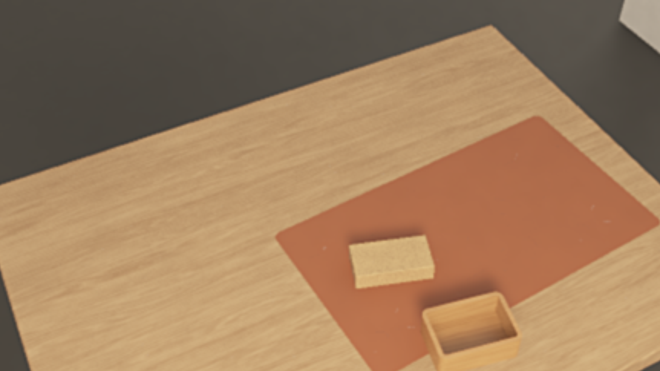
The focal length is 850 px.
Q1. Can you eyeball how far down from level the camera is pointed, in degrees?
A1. 46

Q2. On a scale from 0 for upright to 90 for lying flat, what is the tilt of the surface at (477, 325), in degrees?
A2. 90

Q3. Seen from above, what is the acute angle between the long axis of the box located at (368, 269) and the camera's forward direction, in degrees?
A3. 83

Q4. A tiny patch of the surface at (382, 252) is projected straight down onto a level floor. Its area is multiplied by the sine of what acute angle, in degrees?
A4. 90

